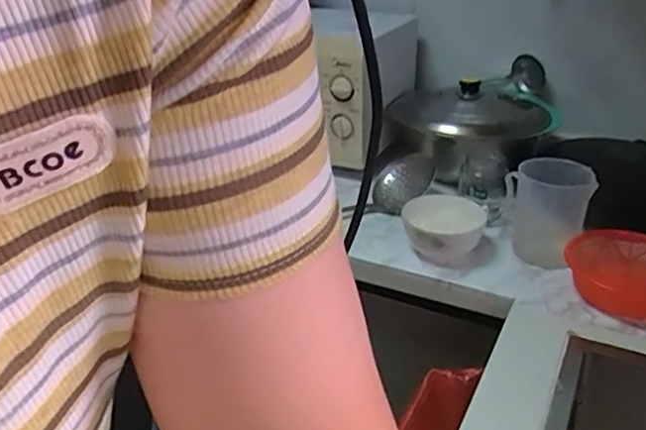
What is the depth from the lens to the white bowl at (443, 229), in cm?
92.3
